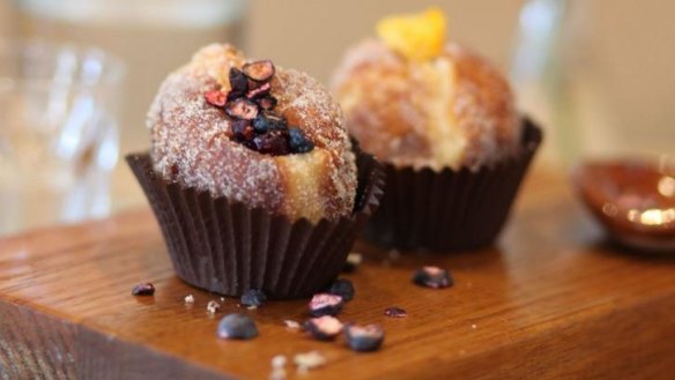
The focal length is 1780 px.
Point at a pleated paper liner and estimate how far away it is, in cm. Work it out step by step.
Location: (253, 236)
Edge pixels: (161, 226), (353, 243)
Size in pixels = √((353 - 161)² + (243 - 226)²) = 193 px
True size ≈ 5.6 cm
Depth = focal length × true size / size in pixels = 1780 × 5.6 / 193 = 51.6 cm
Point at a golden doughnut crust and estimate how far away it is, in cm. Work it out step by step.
Location: (239, 164)
Edge pixels: (154, 102), (355, 183)
Size in pixels = √((355 - 154)² + (183 - 102)²) = 217 px
True size ≈ 6.2 cm
Depth = focal length × true size / size in pixels = 1780 × 6.2 / 217 = 50.9 cm
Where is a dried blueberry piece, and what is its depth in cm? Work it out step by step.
Location: (237, 327)
Edge pixels: (219, 327), (257, 327)
Size in pixels = 257 - 219 = 38 px
True size ≈ 1.0 cm
Depth = focal length × true size / size in pixels = 1780 × 1.0 / 38 = 46.8 cm
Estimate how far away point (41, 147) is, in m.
0.677
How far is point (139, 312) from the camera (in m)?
0.492
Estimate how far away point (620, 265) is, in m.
0.591
